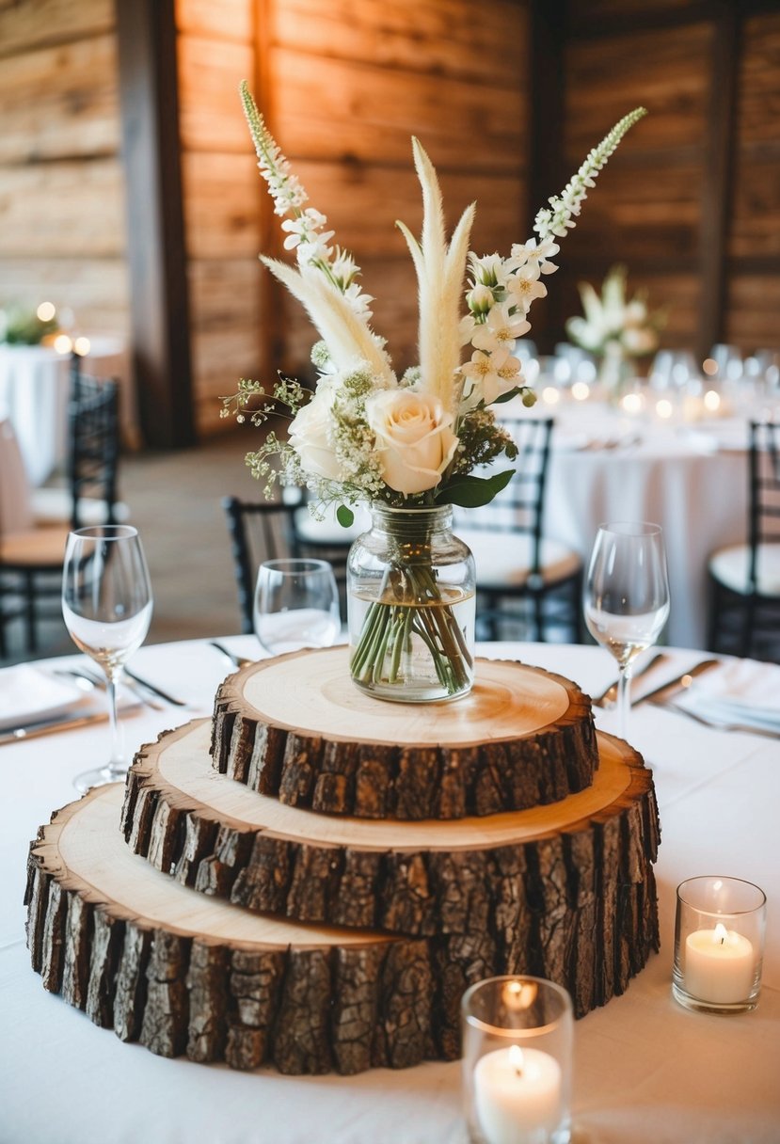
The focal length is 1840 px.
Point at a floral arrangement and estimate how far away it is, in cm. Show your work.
Location: (408, 408)
Edges: (390, 697), (418, 143)
Size in pixels = √((418 − 390)² + (697 − 143)²) = 555 px
Real size ≈ 38.7 cm
Depth = focal length × real size / size in pixels = 1840 × 38.7 / 555 = 128.3 cm
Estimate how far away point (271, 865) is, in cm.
117.3
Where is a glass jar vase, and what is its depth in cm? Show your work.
Location: (410, 608)
Edges: (406, 509), (415, 702)
Size in pixels = √((415 − 406)² + (702 − 509)²) = 193 px
Real size ≈ 13.9 cm
Depth = focal length × real size / size in pixels = 1840 × 13.9 / 193 = 132.5 cm
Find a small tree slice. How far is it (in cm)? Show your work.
Location: (404, 740)
Edges: (215, 730), (596, 751)
Size in pixels = √((596 − 215)² + (751 − 730)²) = 382 px
Real size ≈ 25.9 cm
Depth = focal length × real size / size in pixels = 1840 × 25.9 / 382 = 124.8 cm
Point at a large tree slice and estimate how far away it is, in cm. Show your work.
Location: (425, 867)
Edges: (123, 817), (654, 904)
Size in pixels = √((654 − 123)² + (904 − 817)²) = 538 px
Real size ≈ 34.7 cm
Depth = focal length × real size / size in pixels = 1840 × 34.7 / 538 = 118.7 cm
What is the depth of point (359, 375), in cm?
126.9
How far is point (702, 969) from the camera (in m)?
1.176
